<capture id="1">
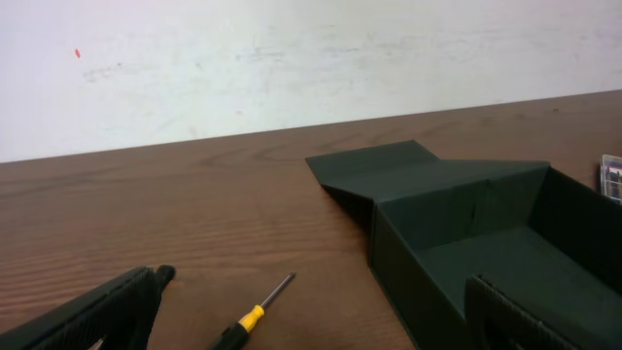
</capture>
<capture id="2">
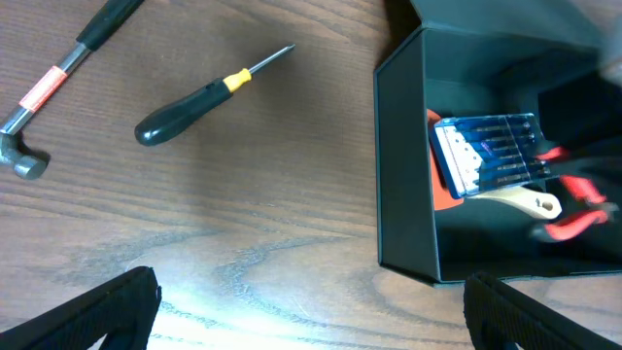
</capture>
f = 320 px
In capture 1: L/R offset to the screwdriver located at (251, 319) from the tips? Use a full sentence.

The left/right gap between the gripper fingers and the screwdriver located at (251, 319) measures 5.1 cm left.

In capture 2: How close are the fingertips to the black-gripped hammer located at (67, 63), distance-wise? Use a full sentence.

The gap from the gripper tips to the black-gripped hammer located at (67, 63) is around 25.4 cm.

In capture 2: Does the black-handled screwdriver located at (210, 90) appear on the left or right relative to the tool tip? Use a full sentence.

The lateral correction needed for the black-handled screwdriver located at (210, 90) is to the left.

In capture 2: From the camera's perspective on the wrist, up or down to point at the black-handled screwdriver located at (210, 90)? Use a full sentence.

For the fingers to point right at the black-handled screwdriver located at (210, 90), the wrist-cam view says move up.

